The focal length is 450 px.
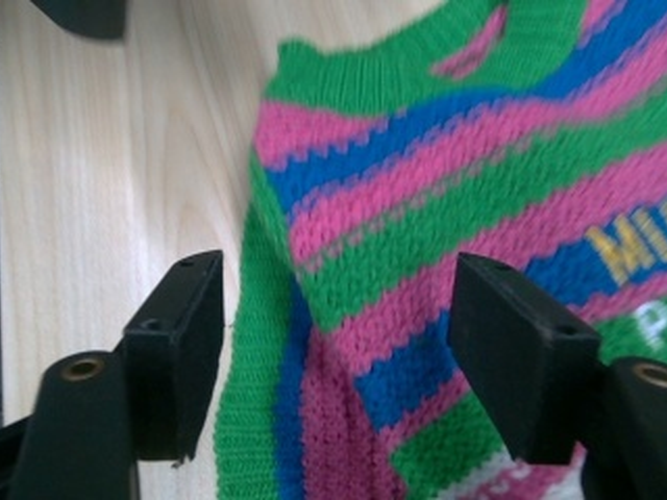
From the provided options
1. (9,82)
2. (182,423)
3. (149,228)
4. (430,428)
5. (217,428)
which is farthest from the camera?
(9,82)

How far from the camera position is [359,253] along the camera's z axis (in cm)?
13.0

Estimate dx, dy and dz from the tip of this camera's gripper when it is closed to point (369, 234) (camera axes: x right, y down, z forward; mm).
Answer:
(12, -11, 20)

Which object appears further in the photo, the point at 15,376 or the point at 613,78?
the point at 613,78

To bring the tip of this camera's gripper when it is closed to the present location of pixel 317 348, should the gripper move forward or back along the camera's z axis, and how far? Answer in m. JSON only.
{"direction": "forward", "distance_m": 0.022}

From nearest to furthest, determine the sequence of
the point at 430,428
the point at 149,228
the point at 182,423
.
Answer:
the point at 182,423, the point at 430,428, the point at 149,228

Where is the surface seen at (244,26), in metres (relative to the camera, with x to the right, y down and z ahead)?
(-0.036, -0.090, 0.178)

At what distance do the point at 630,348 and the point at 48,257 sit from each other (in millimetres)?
170

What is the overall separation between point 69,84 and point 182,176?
0.066 metres

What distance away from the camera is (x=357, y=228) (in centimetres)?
13.2

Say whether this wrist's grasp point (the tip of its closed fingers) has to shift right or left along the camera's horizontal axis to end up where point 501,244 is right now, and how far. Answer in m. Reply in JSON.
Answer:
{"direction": "right", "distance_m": 0.045}

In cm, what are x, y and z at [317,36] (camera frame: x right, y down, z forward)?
(-0.6, -8.3, 17.6)

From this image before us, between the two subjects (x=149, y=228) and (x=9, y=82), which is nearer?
(x=149, y=228)

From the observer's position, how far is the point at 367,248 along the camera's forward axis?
0.131 metres

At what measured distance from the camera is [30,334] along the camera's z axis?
0.452ft

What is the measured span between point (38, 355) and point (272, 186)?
3.61 inches

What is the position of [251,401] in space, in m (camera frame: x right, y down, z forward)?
(-0.024, 0.044, 0.131)

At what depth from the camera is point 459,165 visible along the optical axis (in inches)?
5.62

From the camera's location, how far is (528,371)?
0.236 ft

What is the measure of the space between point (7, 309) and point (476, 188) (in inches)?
6.11

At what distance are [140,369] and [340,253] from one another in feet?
0.241

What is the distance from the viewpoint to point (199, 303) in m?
0.075

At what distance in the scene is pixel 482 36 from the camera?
0.558ft

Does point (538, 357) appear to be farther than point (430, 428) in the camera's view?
No

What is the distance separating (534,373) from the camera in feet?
0.230

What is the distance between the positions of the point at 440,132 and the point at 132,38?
0.129m

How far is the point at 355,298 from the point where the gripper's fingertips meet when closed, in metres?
0.012
